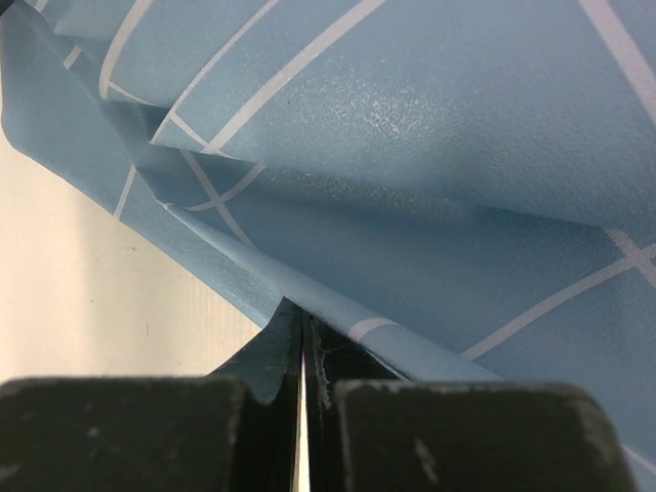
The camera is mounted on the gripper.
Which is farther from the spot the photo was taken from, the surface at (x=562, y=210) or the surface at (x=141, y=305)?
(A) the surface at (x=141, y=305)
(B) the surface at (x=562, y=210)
(A) the surface at (x=141, y=305)
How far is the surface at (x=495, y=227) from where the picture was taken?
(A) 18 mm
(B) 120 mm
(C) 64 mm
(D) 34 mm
(B) 120 mm
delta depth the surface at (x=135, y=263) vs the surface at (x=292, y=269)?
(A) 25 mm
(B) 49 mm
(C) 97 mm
(B) 49 mm
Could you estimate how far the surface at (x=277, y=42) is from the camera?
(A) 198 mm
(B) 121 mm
(B) 121 mm
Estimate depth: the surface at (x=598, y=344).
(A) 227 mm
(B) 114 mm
(B) 114 mm
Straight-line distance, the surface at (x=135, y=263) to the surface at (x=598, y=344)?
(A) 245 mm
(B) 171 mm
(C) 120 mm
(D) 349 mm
(B) 171 mm
